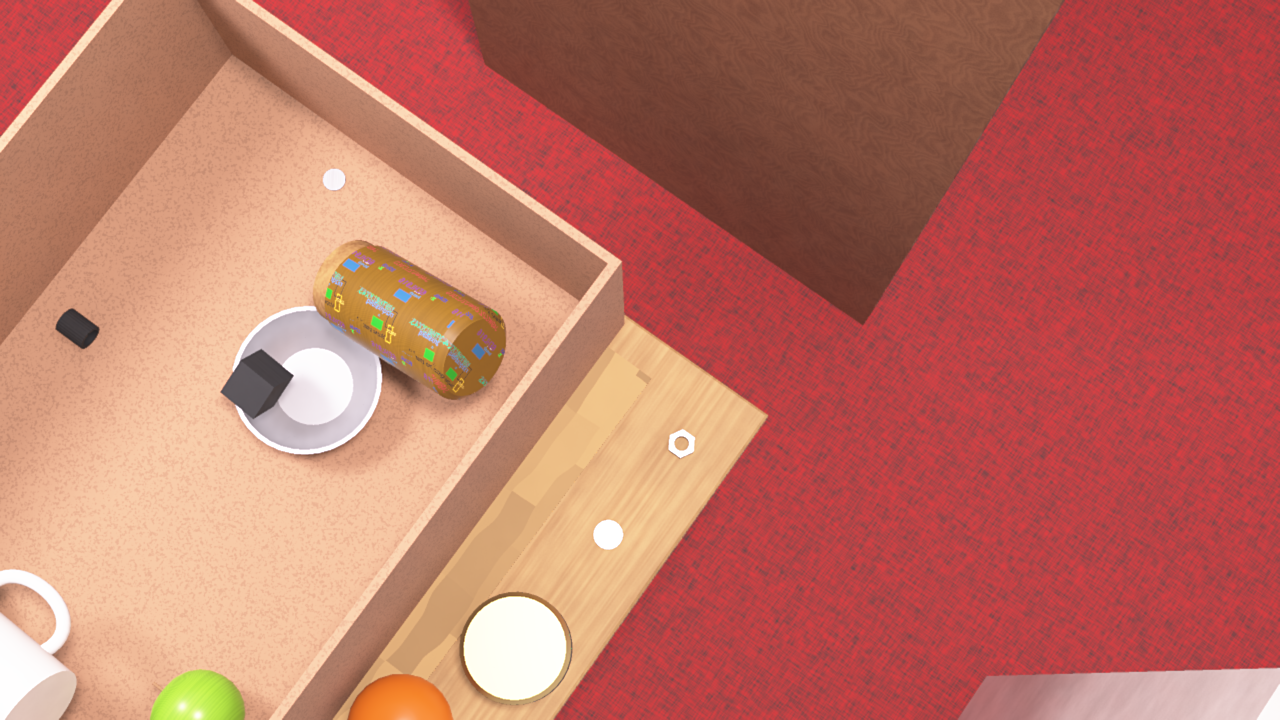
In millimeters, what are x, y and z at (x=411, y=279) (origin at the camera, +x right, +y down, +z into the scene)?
(-168, -59, 1348)

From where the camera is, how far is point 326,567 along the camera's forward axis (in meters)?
1.432

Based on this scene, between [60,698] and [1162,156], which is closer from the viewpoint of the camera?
[60,698]

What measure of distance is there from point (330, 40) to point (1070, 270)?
944mm

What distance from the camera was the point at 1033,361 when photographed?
2.185 m

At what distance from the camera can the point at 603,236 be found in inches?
87.11

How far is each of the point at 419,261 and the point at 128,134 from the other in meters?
0.246

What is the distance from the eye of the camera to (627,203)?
222.0 centimetres

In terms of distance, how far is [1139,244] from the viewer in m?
2.210

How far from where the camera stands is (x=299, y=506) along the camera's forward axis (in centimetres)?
144.1

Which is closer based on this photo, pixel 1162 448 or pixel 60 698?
pixel 60 698

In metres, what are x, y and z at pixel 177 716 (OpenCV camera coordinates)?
(-0.339, 0.261, 1.342)

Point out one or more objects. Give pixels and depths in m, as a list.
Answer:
- coin (608,534): 1.438 m

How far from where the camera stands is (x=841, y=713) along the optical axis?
2114 mm

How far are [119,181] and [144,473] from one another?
235 mm

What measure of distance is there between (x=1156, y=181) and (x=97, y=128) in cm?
133.8

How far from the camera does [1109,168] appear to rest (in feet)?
7.306

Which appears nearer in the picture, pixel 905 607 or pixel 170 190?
pixel 170 190
